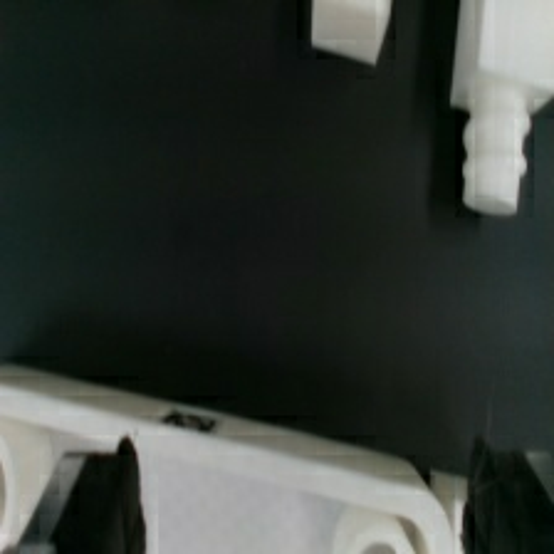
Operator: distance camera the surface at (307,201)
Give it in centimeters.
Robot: Maybe 18.1 centimeters.
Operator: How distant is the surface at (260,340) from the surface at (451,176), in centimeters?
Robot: My estimate is 9.6 centimeters.
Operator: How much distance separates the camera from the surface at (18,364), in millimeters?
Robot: I'd estimate 189 millimeters.
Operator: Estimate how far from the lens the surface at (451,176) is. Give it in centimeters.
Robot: Its depth is about 17.7 centimeters.
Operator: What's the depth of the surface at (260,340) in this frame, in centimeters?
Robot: It's roughly 18.2 centimeters from the lens.
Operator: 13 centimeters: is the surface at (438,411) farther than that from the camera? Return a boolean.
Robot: True
